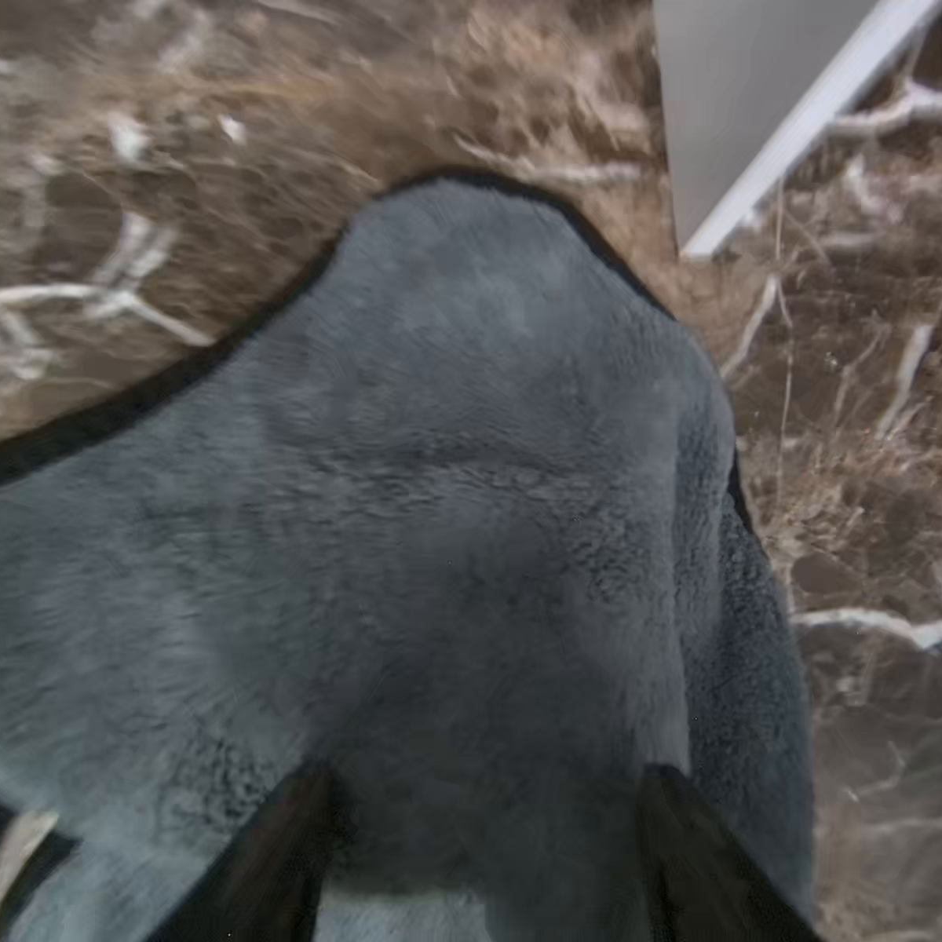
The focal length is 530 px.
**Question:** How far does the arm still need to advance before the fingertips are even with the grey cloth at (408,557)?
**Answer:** 39 millimetres

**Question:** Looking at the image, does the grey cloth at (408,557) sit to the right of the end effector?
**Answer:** no

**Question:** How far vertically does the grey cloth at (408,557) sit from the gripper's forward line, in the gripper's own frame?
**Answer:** up 19 millimetres

